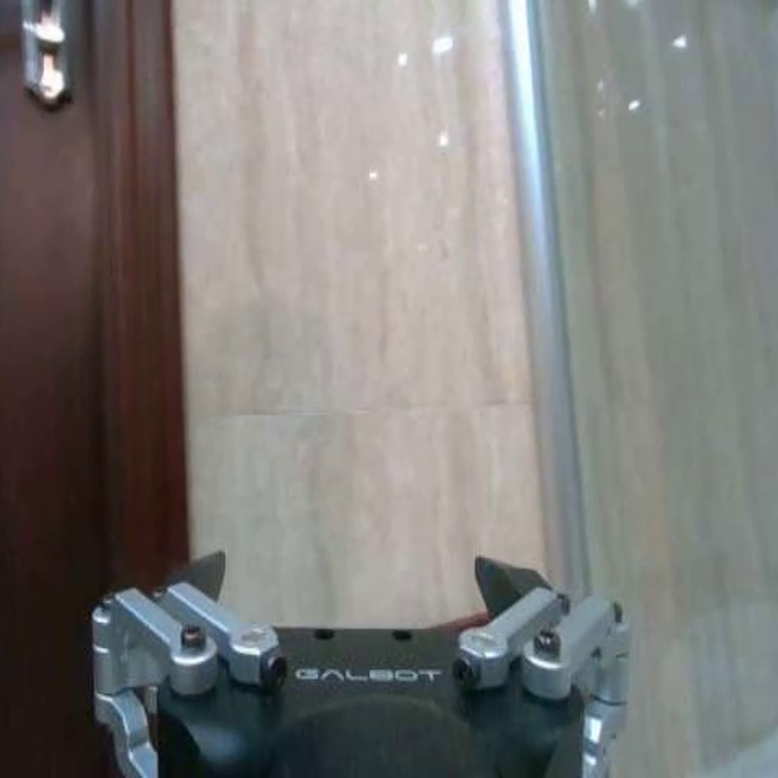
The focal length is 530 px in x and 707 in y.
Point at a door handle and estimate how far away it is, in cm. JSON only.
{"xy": [46, 41], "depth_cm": 60.9}
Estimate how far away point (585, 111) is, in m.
0.871
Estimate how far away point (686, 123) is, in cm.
101.0
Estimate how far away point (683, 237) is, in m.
0.965
